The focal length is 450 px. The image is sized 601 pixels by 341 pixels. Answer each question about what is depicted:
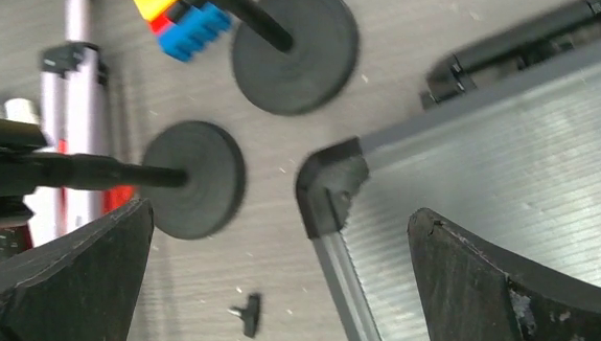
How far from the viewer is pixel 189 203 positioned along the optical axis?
39.9 centimetres

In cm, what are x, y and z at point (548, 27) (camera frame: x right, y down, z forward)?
(16.9, -9.7, 31.0)

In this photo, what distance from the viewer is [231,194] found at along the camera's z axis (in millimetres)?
388

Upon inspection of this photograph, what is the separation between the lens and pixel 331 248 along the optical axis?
0.263m

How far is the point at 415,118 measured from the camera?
25.2cm

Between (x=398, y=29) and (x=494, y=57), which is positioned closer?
(x=494, y=57)

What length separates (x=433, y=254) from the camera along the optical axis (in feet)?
0.419

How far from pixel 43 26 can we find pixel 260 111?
289 mm

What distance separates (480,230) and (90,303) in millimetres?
195

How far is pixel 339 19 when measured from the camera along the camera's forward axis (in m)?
0.363

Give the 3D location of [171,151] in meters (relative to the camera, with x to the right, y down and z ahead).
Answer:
(-0.117, -0.018, 0.408)

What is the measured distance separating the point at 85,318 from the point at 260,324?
0.305m

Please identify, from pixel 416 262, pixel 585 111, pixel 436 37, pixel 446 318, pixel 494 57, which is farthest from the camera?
pixel 436 37

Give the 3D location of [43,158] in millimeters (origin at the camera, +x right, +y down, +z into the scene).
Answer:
(-134, -6, 230)

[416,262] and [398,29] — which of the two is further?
[398,29]

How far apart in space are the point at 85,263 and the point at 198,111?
0.333m

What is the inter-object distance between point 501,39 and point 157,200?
1.020ft

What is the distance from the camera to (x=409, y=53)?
0.361 metres

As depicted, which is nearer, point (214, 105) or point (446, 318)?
point (446, 318)

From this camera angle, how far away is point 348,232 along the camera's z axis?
25.9cm

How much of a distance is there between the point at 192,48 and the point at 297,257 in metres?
0.213

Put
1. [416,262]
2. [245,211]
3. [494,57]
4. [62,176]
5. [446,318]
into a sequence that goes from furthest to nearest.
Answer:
1. [245,211]
2. [494,57]
3. [62,176]
4. [416,262]
5. [446,318]

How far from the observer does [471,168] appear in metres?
0.238
